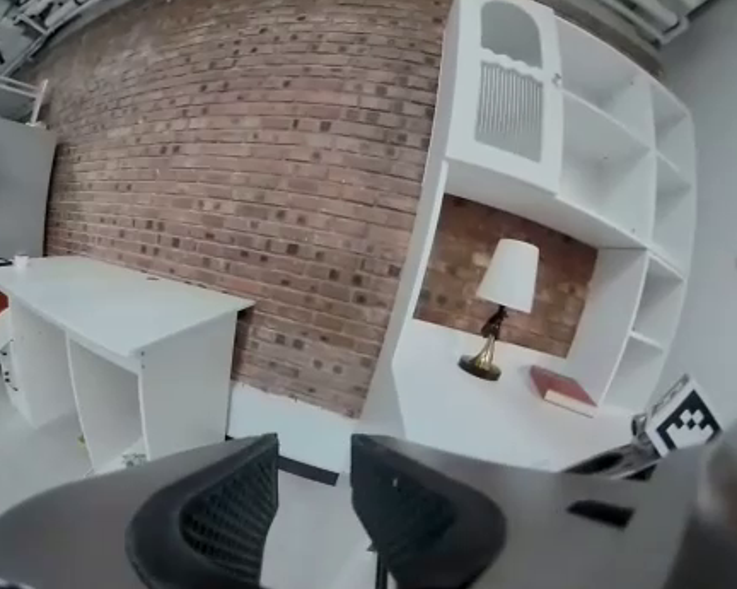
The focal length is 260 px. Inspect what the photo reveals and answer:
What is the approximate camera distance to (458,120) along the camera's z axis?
56.3cm

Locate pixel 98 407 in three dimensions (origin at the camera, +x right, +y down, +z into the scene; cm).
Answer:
(-86.4, 37.1, 51.0)

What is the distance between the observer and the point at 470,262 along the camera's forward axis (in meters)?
0.936

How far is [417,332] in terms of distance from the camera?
2.917ft

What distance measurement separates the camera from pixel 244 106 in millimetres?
845

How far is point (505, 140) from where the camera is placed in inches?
22.49

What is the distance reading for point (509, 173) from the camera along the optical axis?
1.896ft

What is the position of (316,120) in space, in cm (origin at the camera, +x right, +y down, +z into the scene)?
(-16.9, -65.9, 86.2)

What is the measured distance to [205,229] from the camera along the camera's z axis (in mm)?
913

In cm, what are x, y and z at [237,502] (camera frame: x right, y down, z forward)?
(-3.8, 6.6, 6.0)

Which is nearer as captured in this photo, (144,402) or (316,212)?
(144,402)

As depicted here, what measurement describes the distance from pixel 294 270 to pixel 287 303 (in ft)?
0.426

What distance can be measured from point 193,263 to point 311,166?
635mm

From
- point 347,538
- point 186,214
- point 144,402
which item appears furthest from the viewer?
point 186,214

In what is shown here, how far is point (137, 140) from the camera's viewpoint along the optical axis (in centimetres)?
84.3

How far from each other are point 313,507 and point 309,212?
120.3 cm

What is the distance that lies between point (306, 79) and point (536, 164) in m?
0.863

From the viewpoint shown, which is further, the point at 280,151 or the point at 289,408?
the point at 289,408

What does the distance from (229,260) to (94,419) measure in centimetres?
77.9

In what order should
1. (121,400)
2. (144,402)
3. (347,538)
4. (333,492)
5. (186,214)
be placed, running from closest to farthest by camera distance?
(144,402), (121,400), (347,538), (186,214), (333,492)

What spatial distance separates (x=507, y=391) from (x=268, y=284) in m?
0.876

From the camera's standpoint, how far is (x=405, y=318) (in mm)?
656

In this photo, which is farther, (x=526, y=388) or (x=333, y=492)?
(x=333, y=492)
